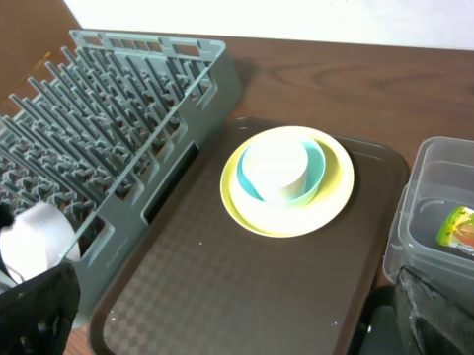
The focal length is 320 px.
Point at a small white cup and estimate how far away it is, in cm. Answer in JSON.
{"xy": [276, 156], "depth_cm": 38.1}
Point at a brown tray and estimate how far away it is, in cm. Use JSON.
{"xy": [220, 290], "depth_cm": 39.8}
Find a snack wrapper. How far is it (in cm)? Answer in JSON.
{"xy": [473, 233], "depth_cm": 33.4}
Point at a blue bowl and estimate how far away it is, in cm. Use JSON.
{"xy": [315, 173], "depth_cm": 40.0}
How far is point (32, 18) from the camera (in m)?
0.87
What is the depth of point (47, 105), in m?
0.65
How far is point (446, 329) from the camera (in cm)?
7.3
